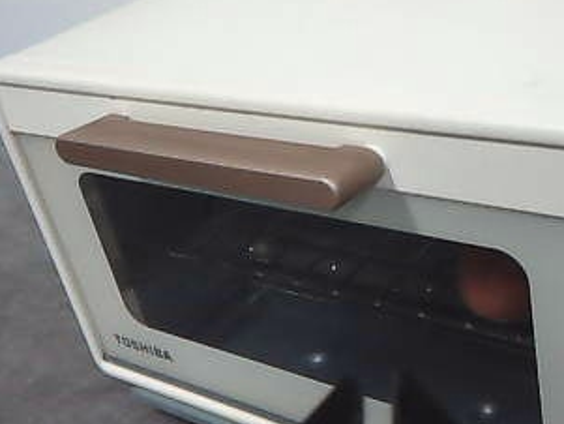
Q1. The oven located at [508, 106] is how far from the point at [370, 25], in cm?
A1. about 11.2 cm

Q2. distance from camera to the egg located at [495, 287], in cm?
A2. about 29.2 cm

Q3. Depth-wise, the point at [358, 53] or the point at [430, 107]: which comes first?
A3. the point at [430, 107]

Q4. Tell me how far into the scene the point at [523, 224] sits, measured from the camera. Give it in cm.
A4. about 25.4 cm

Q5. How far from the egg located at [495, 287] is the point at [523, 224], in cm?
A5. about 4.5 cm

Q6. Find which of the oven located at [508, 106] and the point at [186, 139] lies farther from the camera.
A6. the point at [186, 139]

